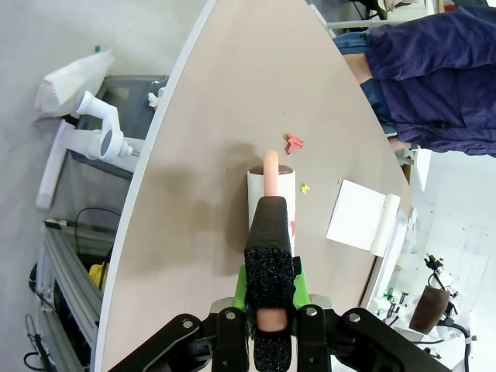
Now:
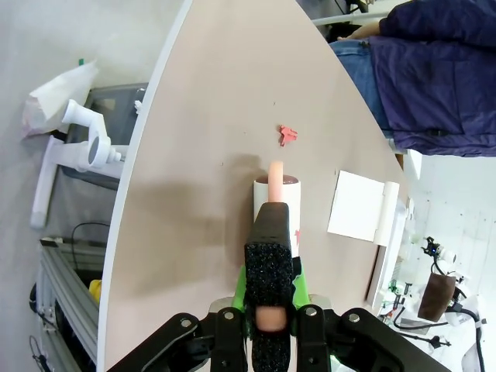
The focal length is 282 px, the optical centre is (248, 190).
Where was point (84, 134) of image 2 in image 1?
[97, 123]
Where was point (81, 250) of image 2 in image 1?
[84, 234]
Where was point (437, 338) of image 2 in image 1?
[428, 350]
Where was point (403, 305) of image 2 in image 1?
[397, 314]
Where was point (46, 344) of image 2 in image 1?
[43, 323]
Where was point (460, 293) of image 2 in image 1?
[453, 308]
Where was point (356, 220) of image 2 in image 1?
[355, 229]
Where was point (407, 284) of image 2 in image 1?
[403, 294]
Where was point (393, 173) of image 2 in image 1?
[396, 185]
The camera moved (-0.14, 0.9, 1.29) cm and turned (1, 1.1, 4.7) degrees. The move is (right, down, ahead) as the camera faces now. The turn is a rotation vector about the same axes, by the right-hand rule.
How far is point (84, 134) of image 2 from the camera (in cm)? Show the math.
Same point in image 1: (97, 123)
Lens distortion: too large to triangulate
Estimated depth ~ 79.9 cm
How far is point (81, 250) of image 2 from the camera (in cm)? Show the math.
Same point in image 1: (84, 234)
Lens distortion: too large to triangulate
Estimated depth ~ 81.9 cm
